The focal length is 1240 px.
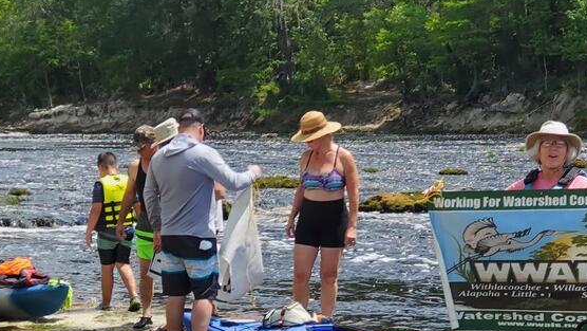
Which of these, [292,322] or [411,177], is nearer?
[292,322]

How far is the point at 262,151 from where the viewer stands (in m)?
46.7

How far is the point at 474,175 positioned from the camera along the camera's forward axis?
31926mm

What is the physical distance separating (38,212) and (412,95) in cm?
4791

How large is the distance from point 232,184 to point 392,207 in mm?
15237

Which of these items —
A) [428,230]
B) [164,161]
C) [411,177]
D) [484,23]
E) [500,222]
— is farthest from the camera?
[484,23]

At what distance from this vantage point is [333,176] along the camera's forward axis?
375 inches

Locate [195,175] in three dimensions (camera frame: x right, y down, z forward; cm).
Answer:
(-70, 7, 879)

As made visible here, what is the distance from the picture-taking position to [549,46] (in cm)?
6546

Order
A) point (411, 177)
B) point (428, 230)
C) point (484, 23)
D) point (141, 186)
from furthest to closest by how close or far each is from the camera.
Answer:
1. point (484, 23)
2. point (411, 177)
3. point (428, 230)
4. point (141, 186)

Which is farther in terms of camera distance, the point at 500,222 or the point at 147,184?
the point at 147,184

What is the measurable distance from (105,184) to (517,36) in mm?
59833

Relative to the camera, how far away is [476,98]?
2647 inches

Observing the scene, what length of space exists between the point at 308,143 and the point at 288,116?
213ft

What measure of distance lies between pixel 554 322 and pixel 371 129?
201 ft

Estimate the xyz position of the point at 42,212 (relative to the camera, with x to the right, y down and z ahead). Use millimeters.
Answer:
(-5051, 930, 24614)

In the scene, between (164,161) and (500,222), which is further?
(164,161)

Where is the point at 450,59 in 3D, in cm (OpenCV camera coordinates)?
(872, -588, 7040)

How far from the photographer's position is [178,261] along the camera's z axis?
899 cm

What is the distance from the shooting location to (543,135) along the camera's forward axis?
7.07 meters

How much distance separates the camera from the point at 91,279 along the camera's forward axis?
51.0ft

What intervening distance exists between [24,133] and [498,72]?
28601 mm

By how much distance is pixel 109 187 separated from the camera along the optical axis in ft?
37.7
